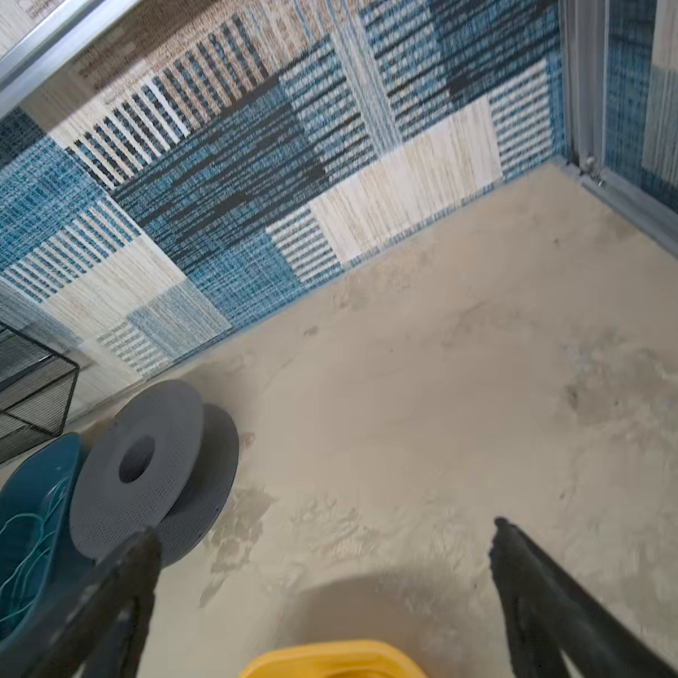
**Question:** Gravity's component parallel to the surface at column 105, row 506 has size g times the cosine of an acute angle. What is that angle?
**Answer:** 89°

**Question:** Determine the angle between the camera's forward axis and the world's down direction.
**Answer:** 46°

